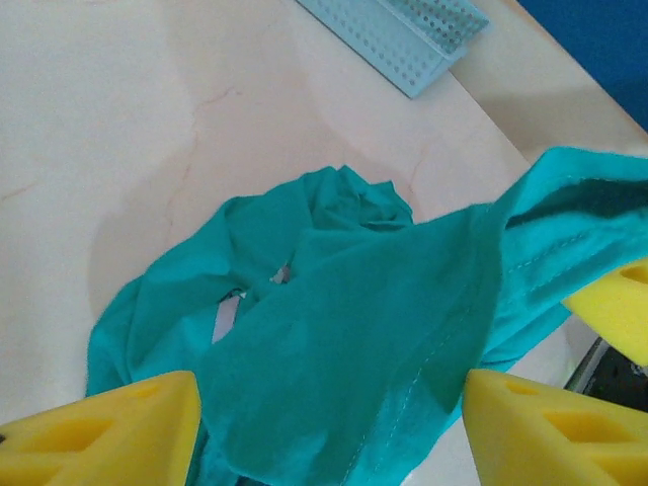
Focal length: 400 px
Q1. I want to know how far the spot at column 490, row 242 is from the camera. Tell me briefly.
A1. 0.095m, roughly.

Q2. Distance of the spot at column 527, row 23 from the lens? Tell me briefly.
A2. I'd say 0.616m.

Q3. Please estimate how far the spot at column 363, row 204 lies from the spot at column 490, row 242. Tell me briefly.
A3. I'd say 0.332m.

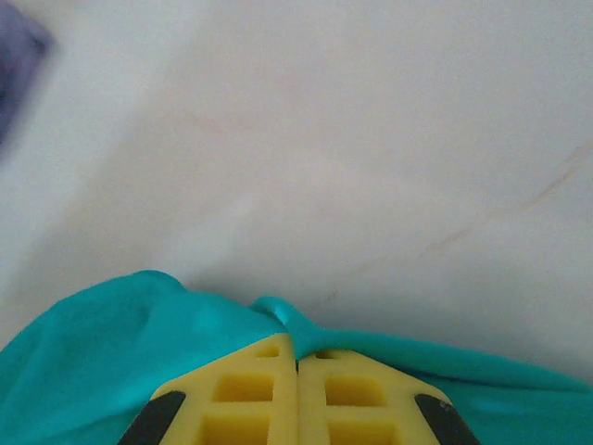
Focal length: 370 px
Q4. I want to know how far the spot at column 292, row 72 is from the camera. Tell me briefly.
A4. 0.208m, roughly.

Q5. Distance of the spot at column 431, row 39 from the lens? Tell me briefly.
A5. I'd say 0.175m.

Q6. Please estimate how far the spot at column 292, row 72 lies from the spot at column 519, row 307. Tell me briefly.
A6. I'd say 0.163m.

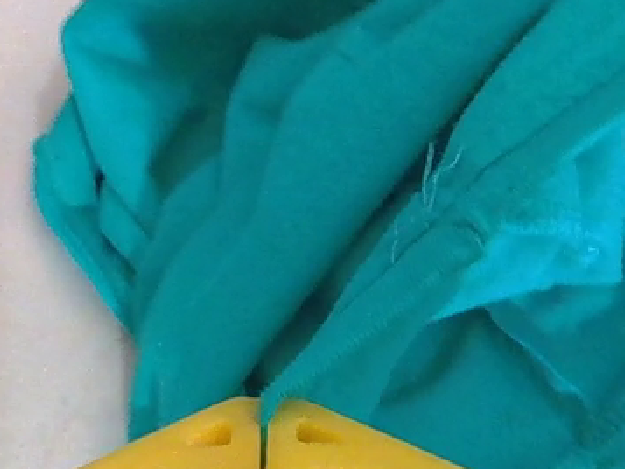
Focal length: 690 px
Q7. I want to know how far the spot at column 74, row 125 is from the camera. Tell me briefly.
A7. 0.232m, roughly.

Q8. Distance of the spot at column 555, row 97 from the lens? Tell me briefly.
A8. I'd say 0.095m.

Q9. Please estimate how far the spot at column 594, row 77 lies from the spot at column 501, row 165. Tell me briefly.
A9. I'd say 0.017m.

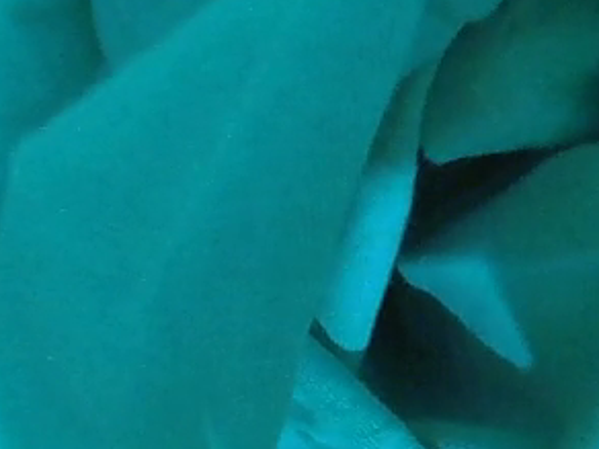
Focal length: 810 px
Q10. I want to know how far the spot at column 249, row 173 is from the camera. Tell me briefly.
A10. 0.095m, roughly.

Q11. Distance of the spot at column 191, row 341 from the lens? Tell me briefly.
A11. I'd say 0.101m.

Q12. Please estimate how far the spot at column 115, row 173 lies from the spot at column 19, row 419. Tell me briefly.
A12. I'd say 0.035m.

